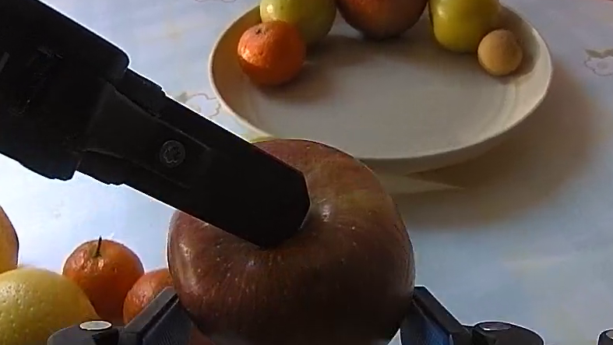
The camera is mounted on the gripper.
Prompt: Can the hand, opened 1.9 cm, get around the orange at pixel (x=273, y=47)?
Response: No

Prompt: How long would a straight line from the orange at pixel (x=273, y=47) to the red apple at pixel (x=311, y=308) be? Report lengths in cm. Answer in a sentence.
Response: The distance from the orange at pixel (x=273, y=47) to the red apple at pixel (x=311, y=308) is 23.8 cm.

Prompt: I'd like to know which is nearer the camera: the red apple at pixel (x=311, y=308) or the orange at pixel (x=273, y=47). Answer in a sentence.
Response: Weighing the red apple at pixel (x=311, y=308) against the orange at pixel (x=273, y=47) for camera distance, the nearer is the red apple.

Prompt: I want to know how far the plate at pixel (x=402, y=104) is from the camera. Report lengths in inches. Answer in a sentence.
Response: From the lens, the plate at pixel (x=402, y=104) is about 12.6 in away.

